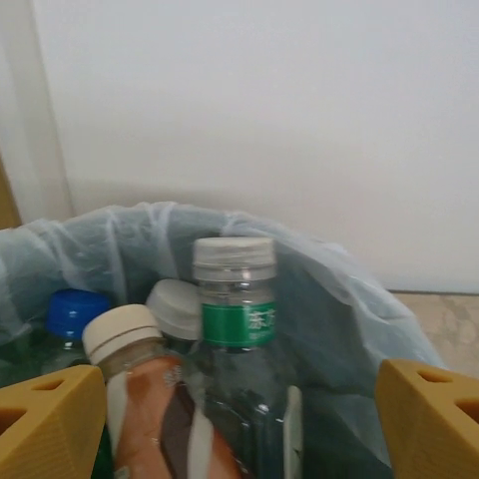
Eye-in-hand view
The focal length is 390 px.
Question: If the wrist camera were rolled a full turn about its viewing axis before the shot, which side of the brown-orange plastic bottle at <164, 439> would the blue cap at <73, 308> appear on, left or right?
Answer: left

Question: In which direction, leftward or rightward from the camera, would a sideways sweep of the brown-orange plastic bottle at <164, 439> bring it into contact with the blue cap at <73, 308>?
Answer: leftward

